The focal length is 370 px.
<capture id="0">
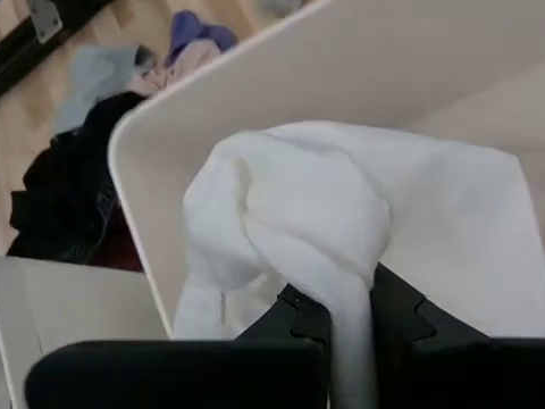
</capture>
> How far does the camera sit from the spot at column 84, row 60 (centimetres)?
52.7
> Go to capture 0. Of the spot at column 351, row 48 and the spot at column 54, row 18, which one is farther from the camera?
spot at column 54, row 18
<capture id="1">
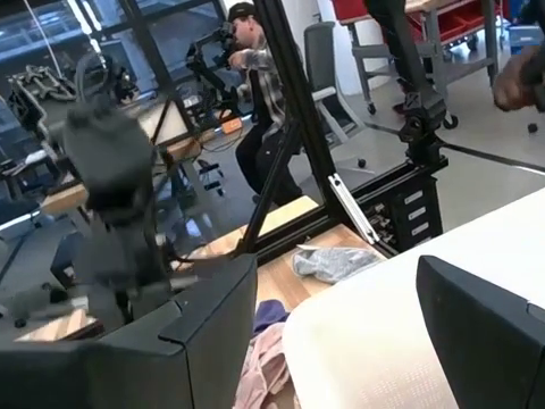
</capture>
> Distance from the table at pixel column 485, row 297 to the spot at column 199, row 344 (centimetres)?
5.7
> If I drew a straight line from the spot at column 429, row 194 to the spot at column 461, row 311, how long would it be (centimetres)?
75.5
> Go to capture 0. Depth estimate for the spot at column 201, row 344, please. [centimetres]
3.6
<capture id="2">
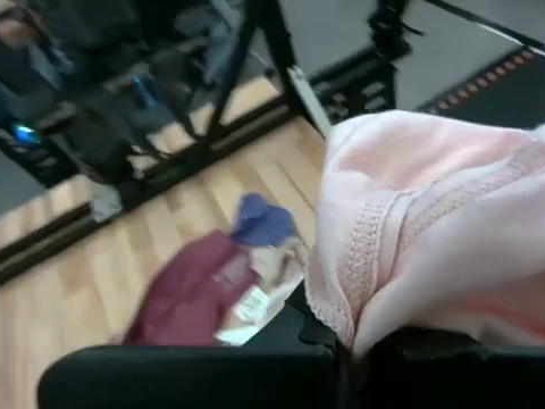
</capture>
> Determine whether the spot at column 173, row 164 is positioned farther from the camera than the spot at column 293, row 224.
Yes.
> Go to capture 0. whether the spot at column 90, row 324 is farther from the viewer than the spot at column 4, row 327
Yes.
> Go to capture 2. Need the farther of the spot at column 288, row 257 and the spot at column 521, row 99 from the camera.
spot at column 521, row 99
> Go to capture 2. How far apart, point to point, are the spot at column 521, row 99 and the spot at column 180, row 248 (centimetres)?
172.8
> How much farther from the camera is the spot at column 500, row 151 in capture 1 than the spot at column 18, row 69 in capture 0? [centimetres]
163.4
